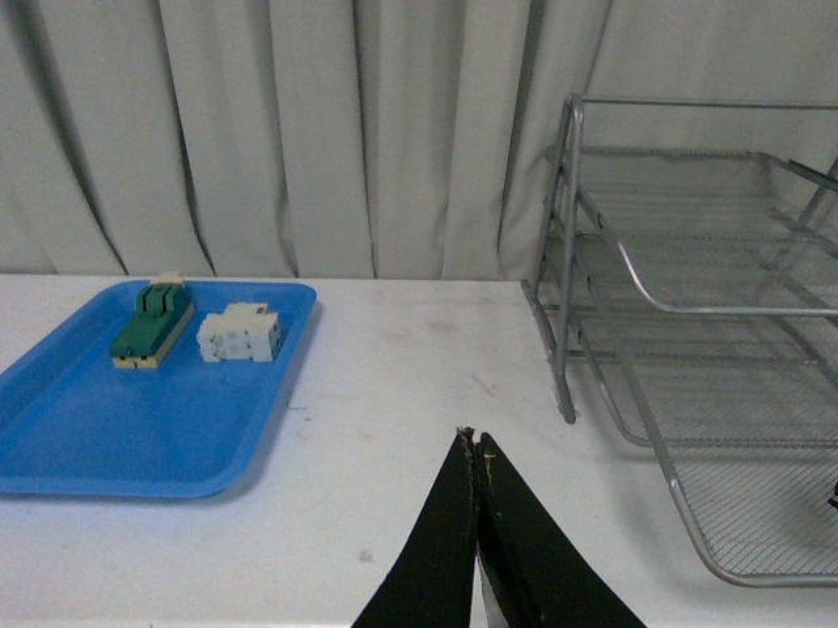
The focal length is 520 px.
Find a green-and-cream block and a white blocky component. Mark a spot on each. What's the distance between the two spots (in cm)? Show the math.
Green-and-cream block: at (149, 329), depth: about 56.3 cm
White blocky component: at (241, 334), depth: about 55.0 cm
Offset across the image: about 10.5 cm
Depth offset = 56.3 - 55.0 = 1.3 cm
Total distance = sqrt(offset across the image^2 + depth offset^2) = sqrt(10.5^2 + 1.3^2) = 10.6 cm
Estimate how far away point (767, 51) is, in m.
0.552
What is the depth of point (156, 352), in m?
0.550
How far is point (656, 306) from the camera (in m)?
0.354
